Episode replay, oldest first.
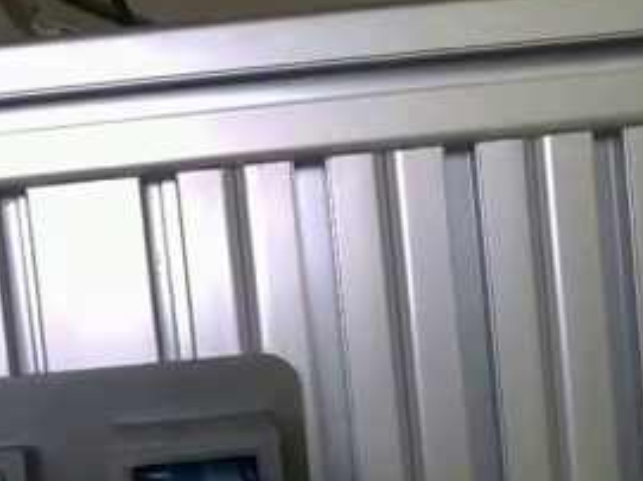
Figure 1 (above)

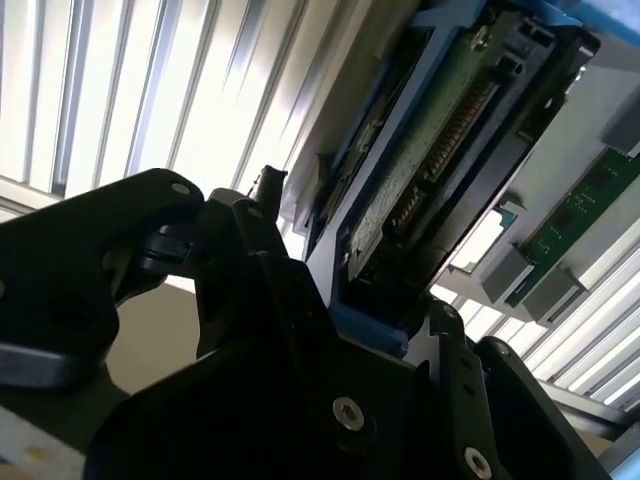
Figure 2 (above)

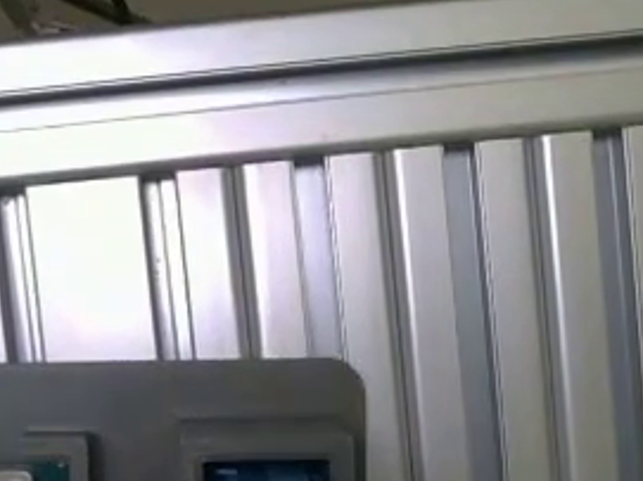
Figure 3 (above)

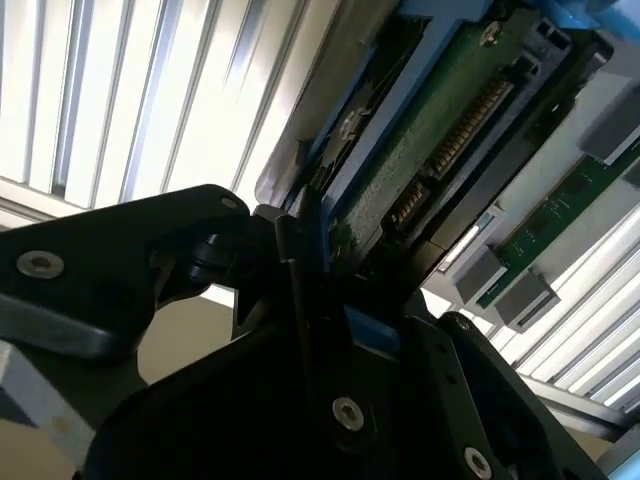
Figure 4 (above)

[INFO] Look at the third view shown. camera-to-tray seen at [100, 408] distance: 233mm
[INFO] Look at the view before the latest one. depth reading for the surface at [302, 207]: 254mm
